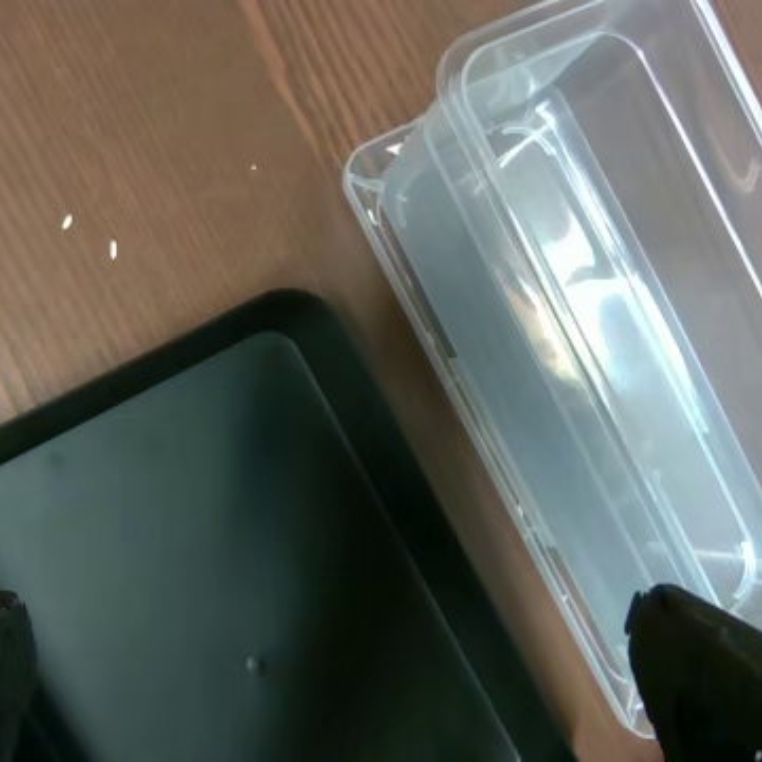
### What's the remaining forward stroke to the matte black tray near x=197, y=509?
0.168m

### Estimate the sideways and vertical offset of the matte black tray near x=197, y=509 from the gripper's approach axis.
0.054m to the left, 0.105m down

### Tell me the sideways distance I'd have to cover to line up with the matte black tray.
0.054m to the left

